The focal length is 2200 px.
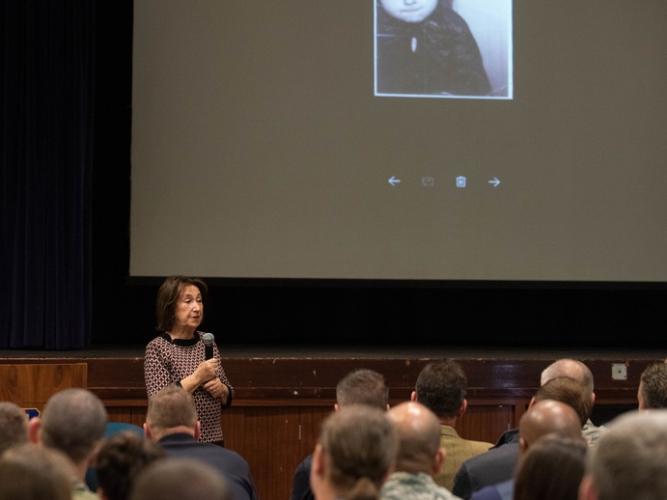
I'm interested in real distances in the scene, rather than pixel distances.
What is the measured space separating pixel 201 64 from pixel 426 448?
26.6ft

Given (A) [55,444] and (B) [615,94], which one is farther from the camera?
(B) [615,94]

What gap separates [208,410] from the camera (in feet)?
31.0

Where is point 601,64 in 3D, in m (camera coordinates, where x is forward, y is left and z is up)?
(13.65, -1.66, 1.15)

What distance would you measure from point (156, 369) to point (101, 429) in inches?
166

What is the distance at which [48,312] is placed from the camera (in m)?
12.5

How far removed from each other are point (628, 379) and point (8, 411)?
6.95 meters

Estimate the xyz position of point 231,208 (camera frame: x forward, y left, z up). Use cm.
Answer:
(1306, 61, 25)

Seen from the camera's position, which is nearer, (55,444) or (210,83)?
(55,444)

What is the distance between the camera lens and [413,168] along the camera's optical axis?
13.3m

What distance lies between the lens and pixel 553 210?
534 inches

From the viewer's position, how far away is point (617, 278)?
13603 mm

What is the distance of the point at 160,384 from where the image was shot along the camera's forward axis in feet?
30.8

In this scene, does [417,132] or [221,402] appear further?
[417,132]

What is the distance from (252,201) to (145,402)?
2.21 metres

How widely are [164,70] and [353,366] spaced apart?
2.51 metres

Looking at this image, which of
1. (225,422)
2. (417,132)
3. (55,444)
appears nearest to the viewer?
(55,444)

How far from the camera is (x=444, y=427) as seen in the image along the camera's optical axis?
7372 millimetres

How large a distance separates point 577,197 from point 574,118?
19.2 inches

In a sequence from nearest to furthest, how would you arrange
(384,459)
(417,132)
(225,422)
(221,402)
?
(384,459), (221,402), (225,422), (417,132)

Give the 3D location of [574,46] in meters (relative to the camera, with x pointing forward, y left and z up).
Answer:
(13.59, -1.49, 1.26)

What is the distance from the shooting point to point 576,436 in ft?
18.6

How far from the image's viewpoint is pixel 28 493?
11.7ft
